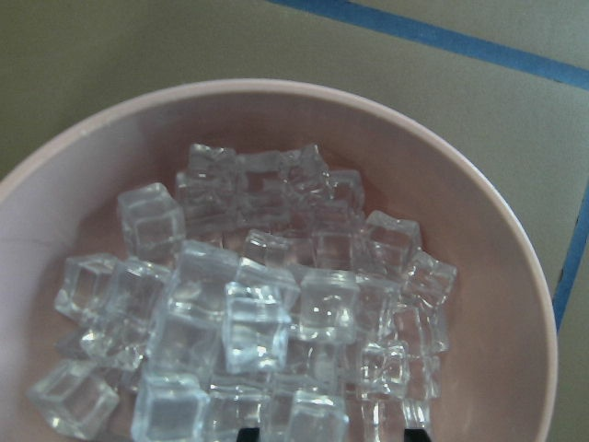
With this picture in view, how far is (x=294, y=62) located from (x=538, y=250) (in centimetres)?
17.4

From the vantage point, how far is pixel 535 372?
0.495 ft

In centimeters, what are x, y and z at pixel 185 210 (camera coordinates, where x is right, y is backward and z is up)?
(-4.5, -17.4, 0.4)

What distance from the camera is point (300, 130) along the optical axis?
0.493 ft

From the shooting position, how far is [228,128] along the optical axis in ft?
0.493

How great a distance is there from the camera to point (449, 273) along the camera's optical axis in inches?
7.03

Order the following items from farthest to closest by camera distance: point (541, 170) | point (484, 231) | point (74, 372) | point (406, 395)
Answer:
point (541, 170) > point (406, 395) > point (74, 372) > point (484, 231)

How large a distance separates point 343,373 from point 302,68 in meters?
0.146

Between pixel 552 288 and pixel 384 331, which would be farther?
pixel 552 288

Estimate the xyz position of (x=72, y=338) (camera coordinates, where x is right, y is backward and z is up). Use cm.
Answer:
(-9.1, -17.2, -4.8)

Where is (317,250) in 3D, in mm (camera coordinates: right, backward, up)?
(10, -189, -14)

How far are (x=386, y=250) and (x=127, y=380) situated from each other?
0.119 m

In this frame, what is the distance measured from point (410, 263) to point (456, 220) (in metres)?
0.033

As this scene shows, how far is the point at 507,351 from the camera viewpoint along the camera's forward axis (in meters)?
0.162

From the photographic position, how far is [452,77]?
22.4 centimetres

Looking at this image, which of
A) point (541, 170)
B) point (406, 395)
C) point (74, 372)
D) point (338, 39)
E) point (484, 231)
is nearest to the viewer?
point (484, 231)

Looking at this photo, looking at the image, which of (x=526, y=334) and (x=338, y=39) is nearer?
(x=526, y=334)

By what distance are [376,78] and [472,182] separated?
106 millimetres

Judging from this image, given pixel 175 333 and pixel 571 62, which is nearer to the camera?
pixel 175 333

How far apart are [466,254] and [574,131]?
130 mm

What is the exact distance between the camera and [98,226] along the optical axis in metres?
0.171

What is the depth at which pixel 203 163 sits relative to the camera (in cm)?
16.7

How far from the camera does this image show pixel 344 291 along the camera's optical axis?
0.570 feet
